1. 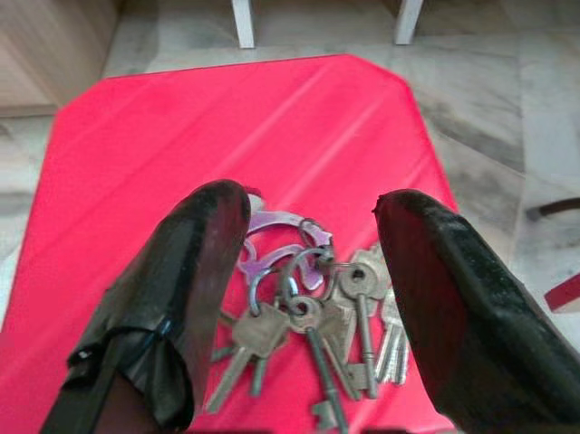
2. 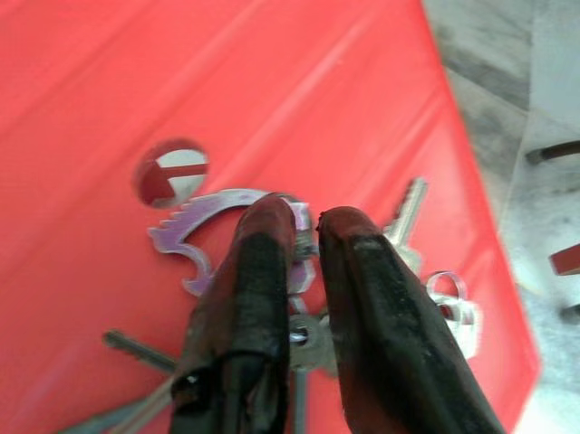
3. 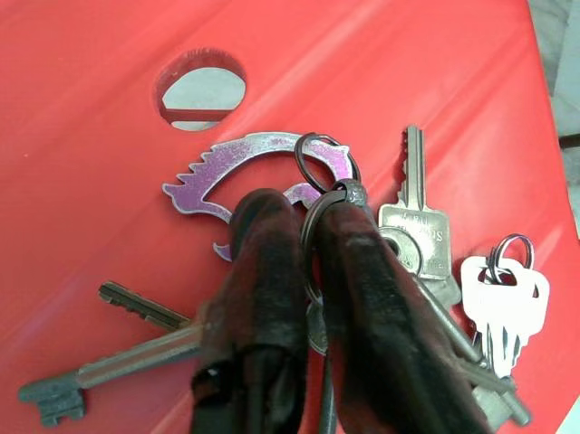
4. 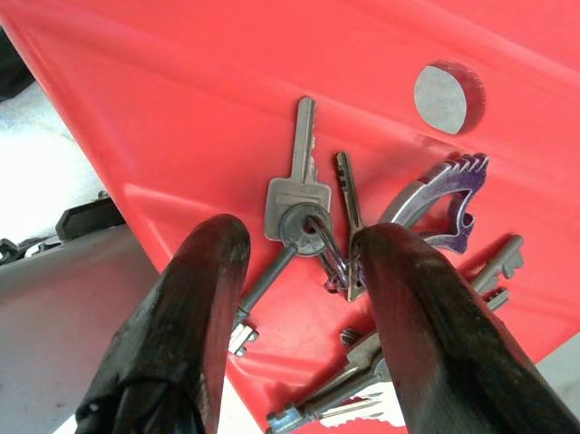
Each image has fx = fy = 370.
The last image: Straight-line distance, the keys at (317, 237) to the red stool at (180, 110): 6 centimeters.
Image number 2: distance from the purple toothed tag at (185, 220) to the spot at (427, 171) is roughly 9 centimeters
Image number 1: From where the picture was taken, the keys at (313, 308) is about 16 centimeters away.
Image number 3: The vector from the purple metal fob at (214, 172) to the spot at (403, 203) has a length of 6 centimeters.
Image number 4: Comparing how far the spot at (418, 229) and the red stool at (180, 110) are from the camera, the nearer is the red stool at (180, 110).
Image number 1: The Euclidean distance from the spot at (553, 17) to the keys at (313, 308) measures 116 centimeters.
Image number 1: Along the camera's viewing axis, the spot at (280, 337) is 16 centimeters out.
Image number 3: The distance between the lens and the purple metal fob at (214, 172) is 12 centimeters.
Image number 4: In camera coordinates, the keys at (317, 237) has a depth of 12 centimeters.
